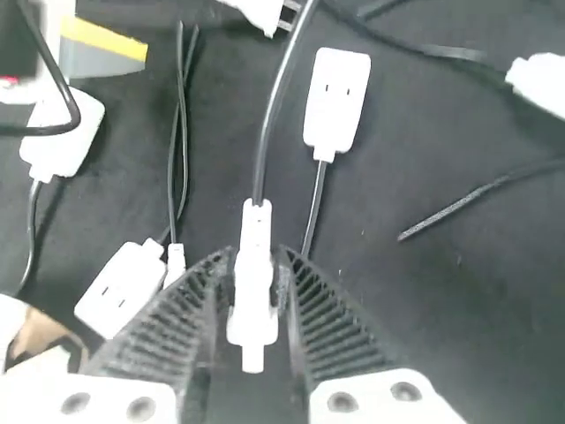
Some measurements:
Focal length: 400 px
**Question:** Please report how much more distance separates the camera from the free outlet socket @ (335, 93) than from the white two-prong plug @ (253, 296). [centimetres] No need to be exact. Say it as you would aloud.
**Answer:** nine centimetres

**Question:** Please report how much more distance separates the camera from pixel (102, 182) than from pixel (270, 254). [centimetres] No need to be exact. Say it as you would aloud.
**Answer:** eleven centimetres

**Question:** Give me the range from the camera to pixel (141, 294). [centimetres] No need to be exact. Say it as you would aloud.
**Answer:** twenty-two centimetres

**Question:** Work out how far pixel (114, 314) is from the camera's viewpoint. [centimetres] No need to be exact. Say it as you would aloud.
**Answer:** twenty-two centimetres

**Question:** is the camera less than 10 centimetres away from pixel (234, 39)
Answer yes or no.
**Answer:** no

**Question:** Estimate how far pixel (365, 167) lies from the white two-prong plug @ (253, 296) in the physical scene. [centimetres] No need to be exact. Say it as you would aloud.
**Answer:** fourteen centimetres

**Question:** How far does pixel (499, 221) lie from the point of view of this shot? [centimetres] No need to be exact. Say it as you would aloud.
**Answer:** twenty-three centimetres

